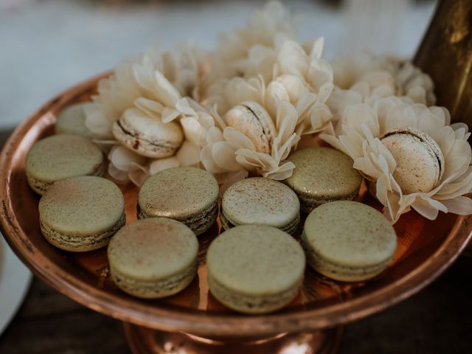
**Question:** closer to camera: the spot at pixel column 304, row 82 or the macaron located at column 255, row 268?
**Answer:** the macaron located at column 255, row 268

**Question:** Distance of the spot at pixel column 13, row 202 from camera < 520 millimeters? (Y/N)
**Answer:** Y

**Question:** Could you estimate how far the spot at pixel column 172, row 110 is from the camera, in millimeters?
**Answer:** approx. 416 millimeters

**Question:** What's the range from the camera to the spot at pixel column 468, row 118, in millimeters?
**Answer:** approx. 434 millimeters

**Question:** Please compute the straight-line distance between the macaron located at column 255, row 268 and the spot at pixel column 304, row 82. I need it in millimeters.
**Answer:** approx. 128 millimeters

